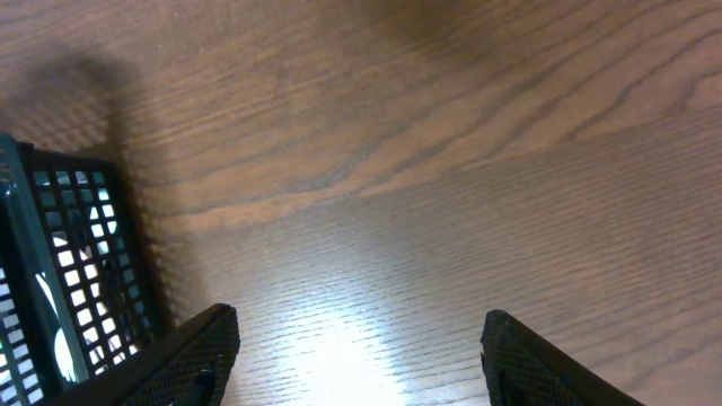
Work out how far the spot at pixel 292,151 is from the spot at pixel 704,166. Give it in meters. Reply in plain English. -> The Euclidean distance from the spot at pixel 292,151 to the spot at pixel 704,166 measures 0.272 meters.
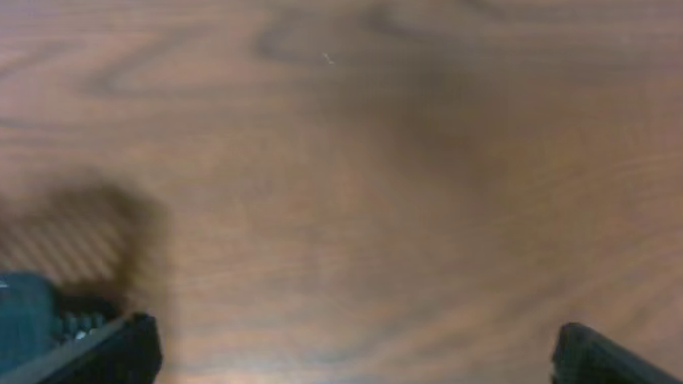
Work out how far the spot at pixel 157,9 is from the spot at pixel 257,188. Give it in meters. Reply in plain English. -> The Euclidean distance from the spot at pixel 157,9 to the spot at pixel 257,188 measures 0.178 meters.
